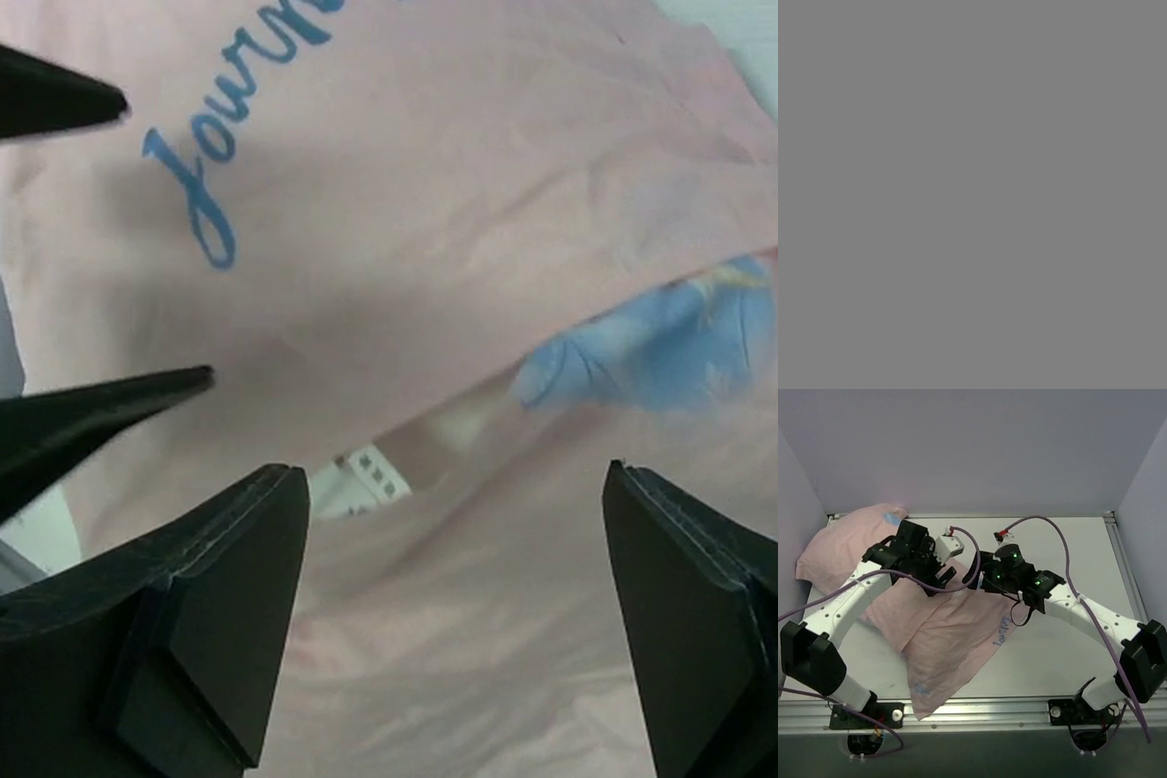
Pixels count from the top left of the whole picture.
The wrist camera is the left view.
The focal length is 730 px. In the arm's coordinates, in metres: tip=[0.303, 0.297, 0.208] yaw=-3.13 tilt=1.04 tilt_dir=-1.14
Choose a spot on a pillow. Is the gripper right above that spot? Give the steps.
Pillow: at (457, 425)
Going straight down, the gripper lands at: (602, 455)
Error right in the picture: about -0.036 m
Error up in the picture: about 0.008 m
Picture right, in the arm's axes = (cos(yaw), sin(yaw)) = (cos(-3.13), sin(-3.13)) = (-1.000, -0.012)
Picture up, in the arm's axes = (-sin(yaw), cos(yaw)) = (0.012, -1.000)
Move = error right * picture right + error up * picture up = -0.036 * (-1.000, -0.012) + 0.008 * (0.012, -1.000) = (0.036, -0.008) m
Goal = tip + move = (0.303, 0.297) + (0.036, -0.008) = (0.339, 0.289) m
Distance to move = sqrt(0.036^2 + (-0.008)^2) = 0.037 m
Lined up (within 0.02 m)? 0.037 >= 0.02, so no
